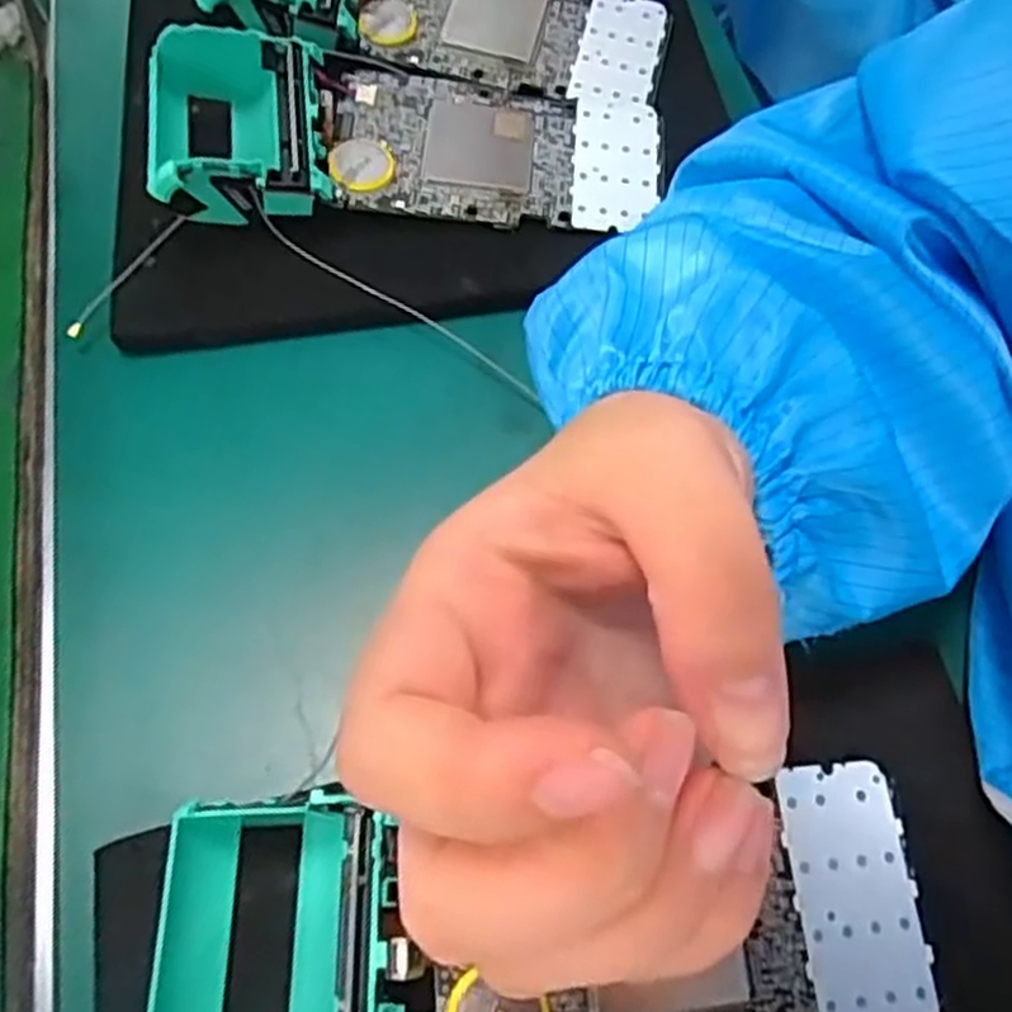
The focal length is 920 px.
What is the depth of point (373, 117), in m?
0.33
